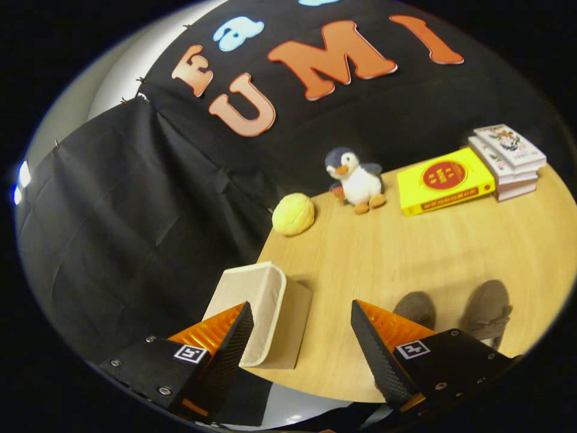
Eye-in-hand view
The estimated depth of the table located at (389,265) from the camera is 0.344 meters.
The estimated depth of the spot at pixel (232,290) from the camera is 0.390 meters.
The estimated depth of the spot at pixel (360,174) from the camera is 0.535 meters.
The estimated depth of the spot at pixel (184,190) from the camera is 1.038 meters.
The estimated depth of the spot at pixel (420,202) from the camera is 0.371 meters.
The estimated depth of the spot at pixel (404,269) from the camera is 0.317 meters.
